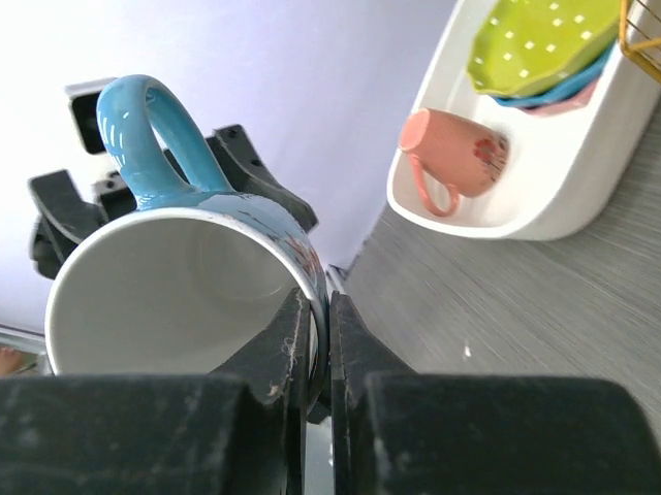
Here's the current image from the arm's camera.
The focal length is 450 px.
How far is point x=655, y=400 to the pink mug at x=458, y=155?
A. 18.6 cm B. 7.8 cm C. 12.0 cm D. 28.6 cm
D
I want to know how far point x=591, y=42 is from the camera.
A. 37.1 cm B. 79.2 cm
A
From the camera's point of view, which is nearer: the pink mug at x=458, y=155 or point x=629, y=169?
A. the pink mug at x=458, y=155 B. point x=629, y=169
B
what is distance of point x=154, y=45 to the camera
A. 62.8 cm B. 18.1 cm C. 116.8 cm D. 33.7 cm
A
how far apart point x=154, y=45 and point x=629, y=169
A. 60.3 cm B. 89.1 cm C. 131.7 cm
A
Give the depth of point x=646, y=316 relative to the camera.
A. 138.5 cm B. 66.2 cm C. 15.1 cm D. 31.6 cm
D
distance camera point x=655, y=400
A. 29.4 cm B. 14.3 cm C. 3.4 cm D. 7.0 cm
A
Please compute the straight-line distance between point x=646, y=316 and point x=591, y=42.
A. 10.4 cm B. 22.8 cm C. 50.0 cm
B
